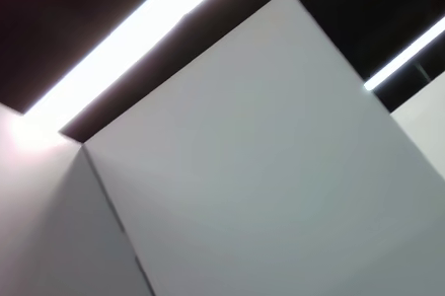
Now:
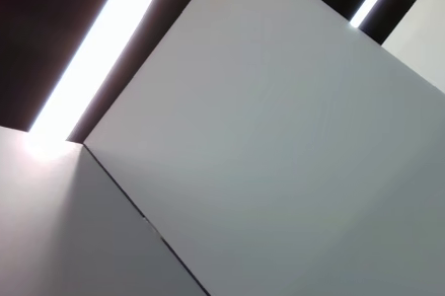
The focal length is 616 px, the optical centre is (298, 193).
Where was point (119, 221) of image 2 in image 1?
[98, 230]
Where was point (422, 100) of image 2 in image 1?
[426, 186]
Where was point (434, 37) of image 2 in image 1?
[439, 121]
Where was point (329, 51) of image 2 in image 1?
[347, 116]
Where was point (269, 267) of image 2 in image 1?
out of view
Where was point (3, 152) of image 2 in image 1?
[3, 135]
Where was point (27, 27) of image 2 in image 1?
[51, 14]
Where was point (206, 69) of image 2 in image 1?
[223, 103]
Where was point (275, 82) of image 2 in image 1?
[287, 132]
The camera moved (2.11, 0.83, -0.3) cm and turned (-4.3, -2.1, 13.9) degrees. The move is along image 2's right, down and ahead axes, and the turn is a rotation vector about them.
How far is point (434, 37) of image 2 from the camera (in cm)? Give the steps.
In image 1: (439, 121)
Lens distortion: small
Corrected for the turn = (439, 121) rotated by (4.3, 2.1, -13.9) degrees = (437, 38)
Disparity in x = 437 - 434 = 3 px, too small to triangulate
Depth by eye: about 306.8 cm
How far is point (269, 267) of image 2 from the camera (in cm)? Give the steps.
In image 1: out of view, so can't triangulate
Depth by eye: about 81.5 cm
